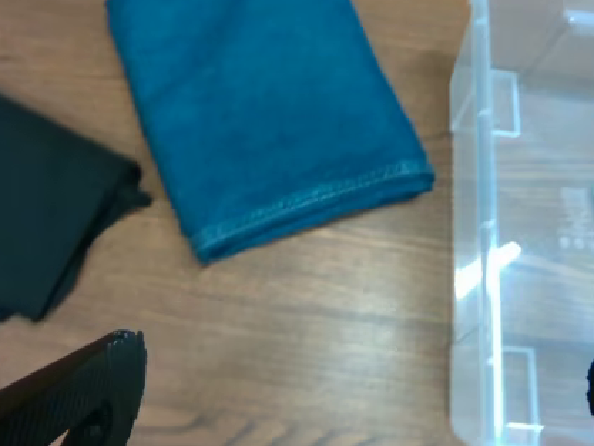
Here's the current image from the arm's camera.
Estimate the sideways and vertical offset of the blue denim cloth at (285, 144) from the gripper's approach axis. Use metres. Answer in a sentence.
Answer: Move the gripper 0.065 metres to the left and 0.059 metres down.
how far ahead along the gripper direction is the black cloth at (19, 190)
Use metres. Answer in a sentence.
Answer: The gripper's remaining advance to be level with the black cloth at (19, 190) is 0.246 metres.
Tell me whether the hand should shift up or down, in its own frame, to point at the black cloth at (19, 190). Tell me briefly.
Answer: Go down.
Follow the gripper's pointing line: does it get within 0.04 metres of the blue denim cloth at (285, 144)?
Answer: No.
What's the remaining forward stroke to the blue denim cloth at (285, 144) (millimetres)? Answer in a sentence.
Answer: In the pointing direction, the distance still to close between the jaws and the blue denim cloth at (285, 144) is 287 millimetres.
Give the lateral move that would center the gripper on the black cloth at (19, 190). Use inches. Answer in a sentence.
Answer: Measured left/right from the fingertips, the black cloth at (19, 190) sits 10.5 inches to the left.
